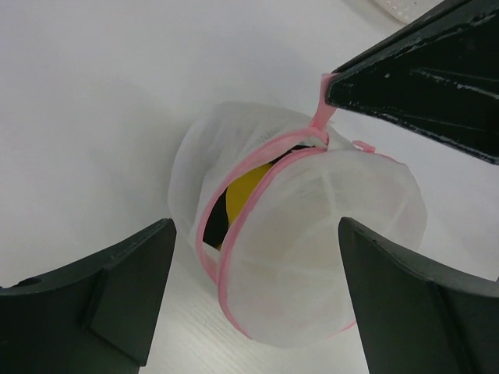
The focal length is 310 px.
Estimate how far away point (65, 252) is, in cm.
25.4
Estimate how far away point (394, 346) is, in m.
0.089
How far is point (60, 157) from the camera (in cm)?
26.9
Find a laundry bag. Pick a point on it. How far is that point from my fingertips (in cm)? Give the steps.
Where the fingertips would meet: pixel (255, 226), depth ≈ 14.9 cm
Laundry bag: pixel (267, 179), depth ≈ 17.2 cm
Forward = object depth - fingertip depth = 17.2 - 14.9 = 2.3 cm
Right of the fingertips ≈ 0.7 cm
Down from the fingertips ≈ -2.4 cm
Total distance = sqrt(forward^2 + right^2 + down^2) = sqrt(2.3^2 + 0.7^2 + (-2.4)^2) = 3.4 cm
